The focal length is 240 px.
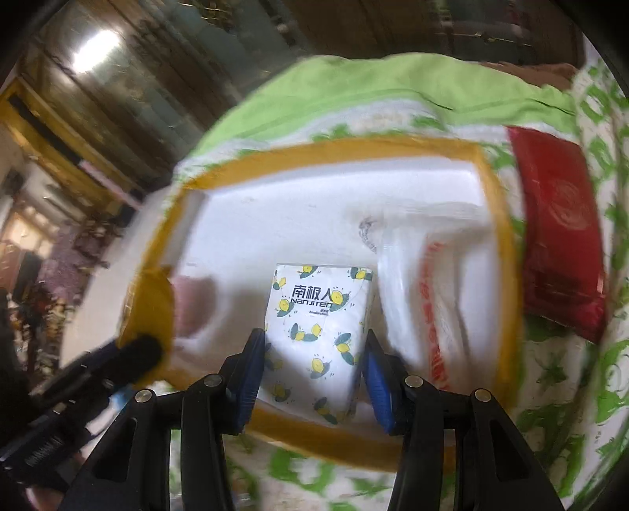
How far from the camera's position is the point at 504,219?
0.090 m

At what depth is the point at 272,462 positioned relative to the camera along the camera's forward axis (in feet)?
0.405

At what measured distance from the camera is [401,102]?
151mm

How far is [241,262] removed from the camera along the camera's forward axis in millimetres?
202

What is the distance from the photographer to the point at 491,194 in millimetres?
106

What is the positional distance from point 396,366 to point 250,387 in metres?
0.056

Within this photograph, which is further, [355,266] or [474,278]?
[355,266]

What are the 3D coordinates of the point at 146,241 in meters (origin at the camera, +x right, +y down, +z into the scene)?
(-1.261, -0.229, 1.532)

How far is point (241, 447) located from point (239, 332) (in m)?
0.090

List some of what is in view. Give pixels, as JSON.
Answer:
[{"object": "tray", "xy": [507, 252]}, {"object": "red packet", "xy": [558, 244]}, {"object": "white plastic bag", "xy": [429, 299]}]

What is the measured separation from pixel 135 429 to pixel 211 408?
0.028 meters

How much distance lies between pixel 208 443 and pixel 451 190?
187 millimetres

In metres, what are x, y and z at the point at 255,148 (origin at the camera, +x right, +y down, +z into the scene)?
(-0.062, -0.137, 0.240)

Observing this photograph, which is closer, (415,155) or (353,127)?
(415,155)

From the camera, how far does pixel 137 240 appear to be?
65.15 inches

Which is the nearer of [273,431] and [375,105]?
[273,431]

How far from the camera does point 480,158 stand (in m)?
0.115

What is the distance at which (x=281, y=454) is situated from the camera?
12.4cm
